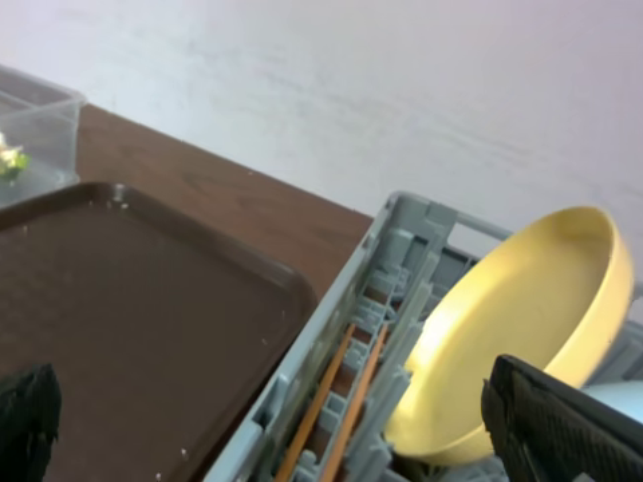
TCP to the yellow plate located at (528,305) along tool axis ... 17.5 centimeters
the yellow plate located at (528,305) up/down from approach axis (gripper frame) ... 9.1 centimeters down
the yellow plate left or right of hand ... Right
